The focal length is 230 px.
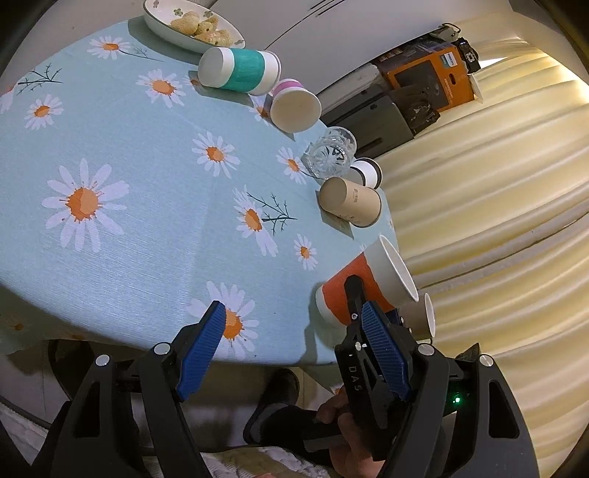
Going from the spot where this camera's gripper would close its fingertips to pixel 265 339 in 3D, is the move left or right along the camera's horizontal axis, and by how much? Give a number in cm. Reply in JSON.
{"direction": "left", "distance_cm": 2.5}

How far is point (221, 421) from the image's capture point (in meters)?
0.459

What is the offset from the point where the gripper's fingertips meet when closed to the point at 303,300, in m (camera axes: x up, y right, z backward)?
(-0.021, 0.008, -0.099)

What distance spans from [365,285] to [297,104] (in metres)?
0.263

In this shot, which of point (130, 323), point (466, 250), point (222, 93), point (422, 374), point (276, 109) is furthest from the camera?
point (466, 250)

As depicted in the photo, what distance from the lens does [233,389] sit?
53.3cm

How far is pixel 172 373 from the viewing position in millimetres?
66

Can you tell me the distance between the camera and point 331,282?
233 millimetres

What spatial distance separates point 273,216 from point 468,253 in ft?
3.244

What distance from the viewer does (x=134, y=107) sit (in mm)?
136

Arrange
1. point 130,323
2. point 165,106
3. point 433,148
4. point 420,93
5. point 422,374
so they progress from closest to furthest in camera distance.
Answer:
point 422,374, point 130,323, point 165,106, point 420,93, point 433,148

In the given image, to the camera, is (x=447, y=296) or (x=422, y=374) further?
(x=447, y=296)

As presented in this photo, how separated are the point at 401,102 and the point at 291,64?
0.757m

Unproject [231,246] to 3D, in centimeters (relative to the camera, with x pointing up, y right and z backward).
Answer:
(0.0, -5.3, -18.4)

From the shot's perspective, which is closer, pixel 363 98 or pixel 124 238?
pixel 124 238

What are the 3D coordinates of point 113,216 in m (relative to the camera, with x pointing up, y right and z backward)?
(0.019, -0.118, -0.112)

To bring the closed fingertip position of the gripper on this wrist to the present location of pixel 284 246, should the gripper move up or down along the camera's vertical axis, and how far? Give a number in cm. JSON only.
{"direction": "up", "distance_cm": 3.5}

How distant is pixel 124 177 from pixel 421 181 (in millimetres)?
1322

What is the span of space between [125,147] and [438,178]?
132.5cm

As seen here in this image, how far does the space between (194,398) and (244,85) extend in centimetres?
65.8

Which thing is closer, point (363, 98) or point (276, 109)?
point (276, 109)

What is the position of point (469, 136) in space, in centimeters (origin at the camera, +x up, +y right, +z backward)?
(63.4, 100.0, -91.0)

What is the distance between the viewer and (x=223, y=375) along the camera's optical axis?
0.534m

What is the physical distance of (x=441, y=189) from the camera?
101.8 cm

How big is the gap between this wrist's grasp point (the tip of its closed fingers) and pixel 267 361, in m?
0.076

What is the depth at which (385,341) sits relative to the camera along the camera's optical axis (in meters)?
0.087

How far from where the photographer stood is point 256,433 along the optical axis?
1.527 feet
